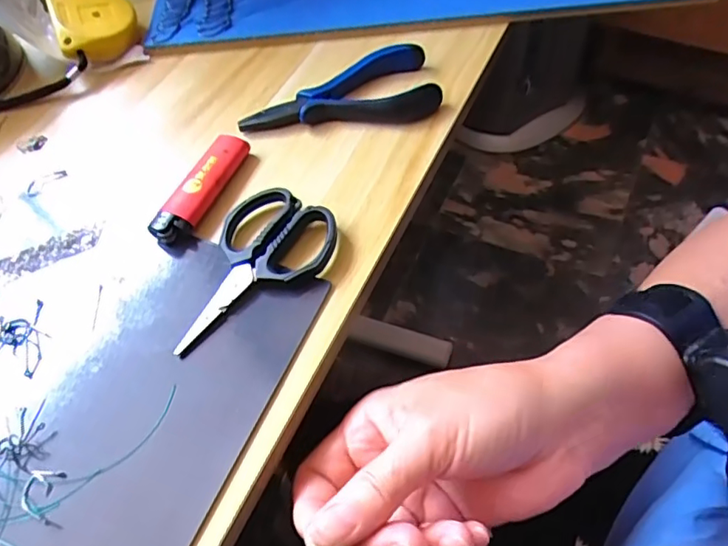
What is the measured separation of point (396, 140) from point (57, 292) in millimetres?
203

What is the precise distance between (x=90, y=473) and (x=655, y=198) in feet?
4.645

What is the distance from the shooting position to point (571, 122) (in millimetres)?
1548

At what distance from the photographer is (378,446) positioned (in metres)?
0.253

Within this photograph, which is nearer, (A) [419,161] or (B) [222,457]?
(B) [222,457]

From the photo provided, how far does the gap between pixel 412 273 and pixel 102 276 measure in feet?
3.471

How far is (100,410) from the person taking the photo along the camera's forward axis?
9.87 inches

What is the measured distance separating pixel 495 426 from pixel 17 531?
0.198 m

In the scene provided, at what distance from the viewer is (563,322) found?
113.7cm

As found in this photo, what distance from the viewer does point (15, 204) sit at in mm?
327

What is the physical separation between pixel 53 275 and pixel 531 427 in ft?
0.821

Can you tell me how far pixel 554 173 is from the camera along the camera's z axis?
1.419m

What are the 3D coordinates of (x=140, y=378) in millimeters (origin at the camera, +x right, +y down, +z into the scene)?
(-103, 49, 258)

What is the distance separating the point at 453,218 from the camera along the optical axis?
1.366m

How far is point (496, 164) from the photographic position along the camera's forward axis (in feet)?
4.791

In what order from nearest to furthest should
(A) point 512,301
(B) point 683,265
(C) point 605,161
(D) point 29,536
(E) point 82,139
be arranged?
(D) point 29,536 → (B) point 683,265 → (E) point 82,139 → (A) point 512,301 → (C) point 605,161

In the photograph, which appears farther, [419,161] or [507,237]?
[507,237]

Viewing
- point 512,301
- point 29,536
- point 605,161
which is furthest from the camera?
point 605,161

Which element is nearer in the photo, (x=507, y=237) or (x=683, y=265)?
(x=683, y=265)

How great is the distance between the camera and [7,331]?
0.908 feet

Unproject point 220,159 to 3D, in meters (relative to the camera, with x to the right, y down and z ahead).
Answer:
(-0.082, -0.065, 0.318)

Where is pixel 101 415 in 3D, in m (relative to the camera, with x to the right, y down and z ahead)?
(-0.117, 0.064, 0.249)

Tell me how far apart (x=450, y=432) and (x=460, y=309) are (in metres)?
1.012
